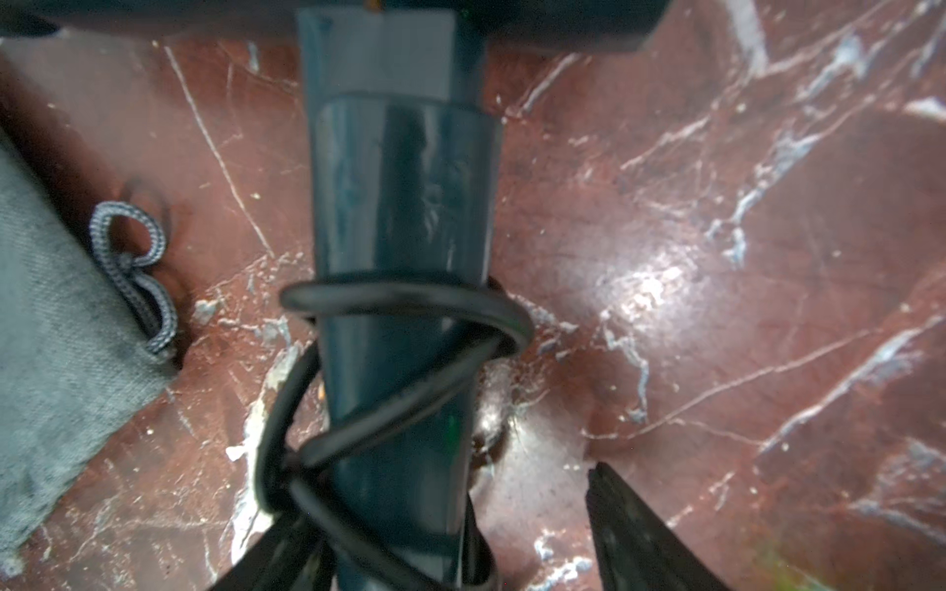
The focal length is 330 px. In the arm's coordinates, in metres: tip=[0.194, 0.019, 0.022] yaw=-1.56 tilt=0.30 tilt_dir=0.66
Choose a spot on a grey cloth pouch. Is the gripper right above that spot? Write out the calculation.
Grey cloth pouch: at (80, 374)
Spot straight below the gripper: (475, 443)
Error right in the image ≈ -0.120 m
Error up in the image ≈ 0.022 m
Image right, in the arm's axes = (cos(yaw), sin(yaw)) = (cos(-1.56), sin(-1.56)) = (0.011, -1.000)
Image up, in the arm's axes = (-sin(yaw), cos(yaw)) = (1.000, 0.011)
Move = error right * image right + error up * image up = -0.120 * (0.011, -1.000) + 0.022 * (1.000, 0.011) = (0.021, 0.120) m
Goal = tip + move = (0.194, 0.019) + (0.021, 0.120) = (0.215, 0.139) m
Length of the move = sqrt(0.021^2 + 0.120^2) = 0.122 m
Lined up (within 0.02 m)? 0.122 >= 0.02, so no
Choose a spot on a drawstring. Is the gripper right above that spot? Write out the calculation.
Drawstring: at (123, 267)
Spot straight below the gripper: (475, 443)
Error right in the image ≈ -0.115 m
Error up in the image ≈ 0.052 m
Image right, in the arm's axes = (cos(yaw), sin(yaw)) = (cos(-1.56), sin(-1.56)) = (0.011, -1.000)
Image up, in the arm's axes = (-sin(yaw), cos(yaw)) = (1.000, 0.011)
Move = error right * image right + error up * image up = -0.115 * (0.011, -1.000) + 0.052 * (1.000, 0.011) = (0.051, 0.116) m
Goal = tip + move = (0.194, 0.019) + (0.051, 0.116) = (0.245, 0.135) m
Length of the move = sqrt(0.051^2 + 0.116^2) = 0.127 m
Lined up (within 0.02 m)? 0.127 >= 0.02, so no
